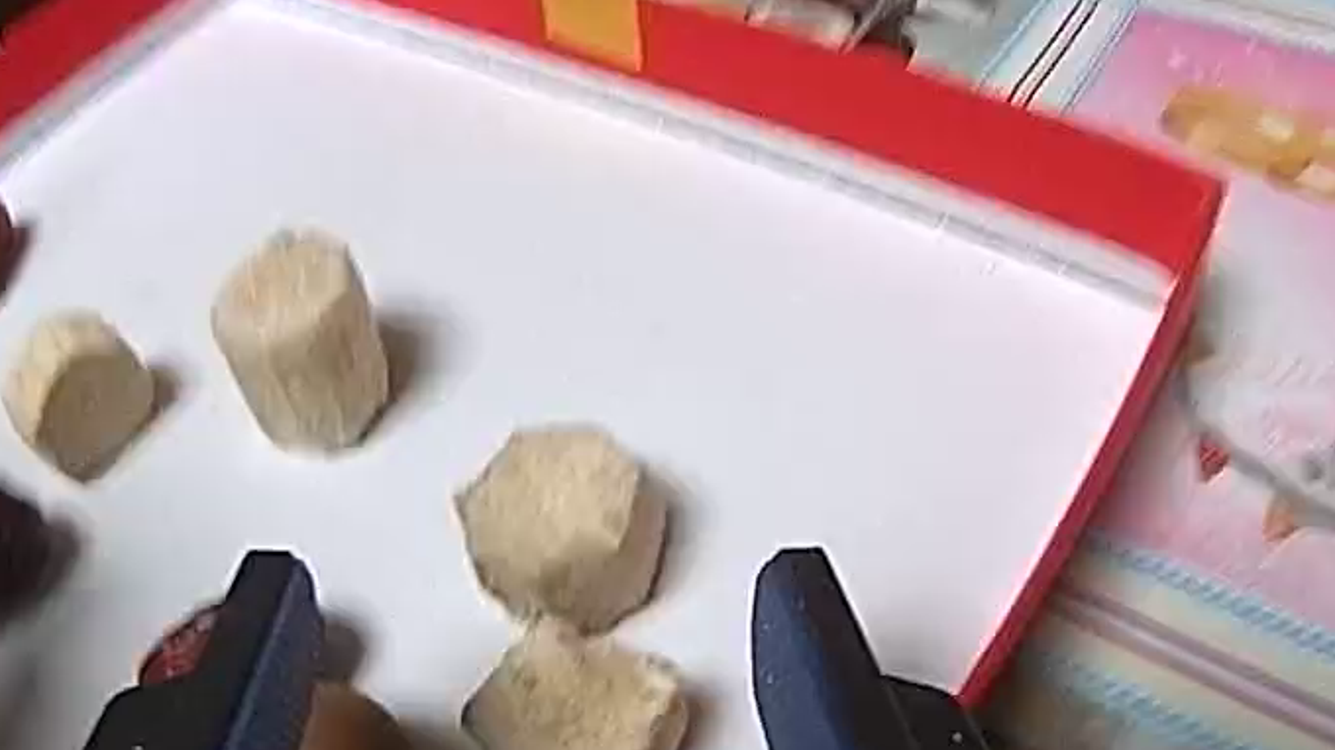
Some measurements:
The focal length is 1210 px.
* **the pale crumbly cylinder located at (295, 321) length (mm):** 34
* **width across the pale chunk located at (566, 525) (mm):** 27
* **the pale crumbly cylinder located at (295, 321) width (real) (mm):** 24
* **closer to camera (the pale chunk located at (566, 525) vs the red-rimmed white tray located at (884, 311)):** pale chunk
